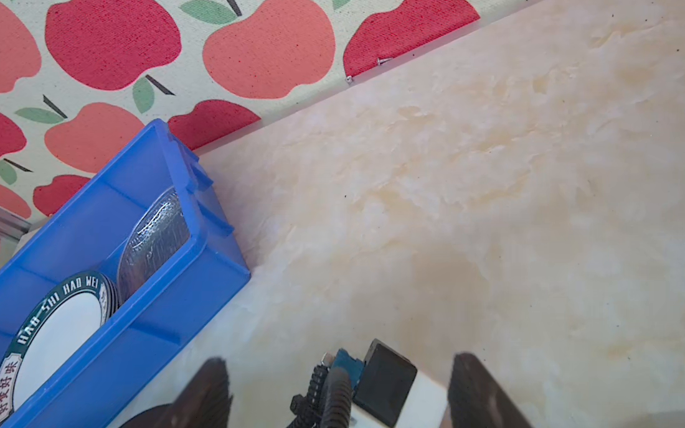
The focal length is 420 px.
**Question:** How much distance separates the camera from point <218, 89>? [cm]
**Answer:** 58.4cm

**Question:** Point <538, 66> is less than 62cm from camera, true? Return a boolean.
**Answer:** true

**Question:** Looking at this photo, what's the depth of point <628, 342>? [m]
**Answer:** 0.283m

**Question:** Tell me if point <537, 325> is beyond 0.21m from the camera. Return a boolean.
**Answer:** true

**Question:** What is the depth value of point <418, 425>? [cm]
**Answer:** 23.5cm

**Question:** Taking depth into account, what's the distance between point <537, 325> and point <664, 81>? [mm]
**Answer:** 215mm

